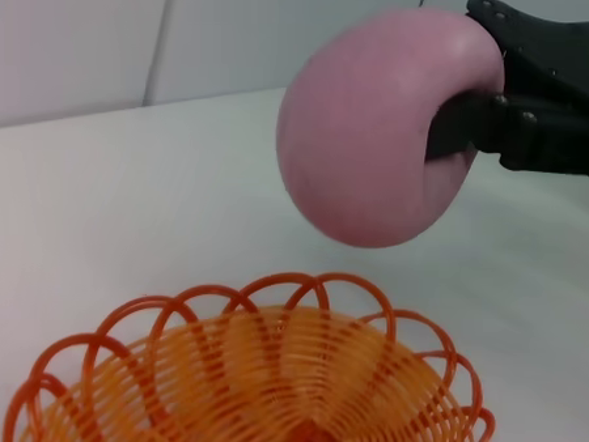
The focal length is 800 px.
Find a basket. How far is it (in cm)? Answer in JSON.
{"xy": [288, 370], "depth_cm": 31.5}
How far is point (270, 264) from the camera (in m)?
0.423
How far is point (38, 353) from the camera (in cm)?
31.0
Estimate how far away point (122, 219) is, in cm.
42.3
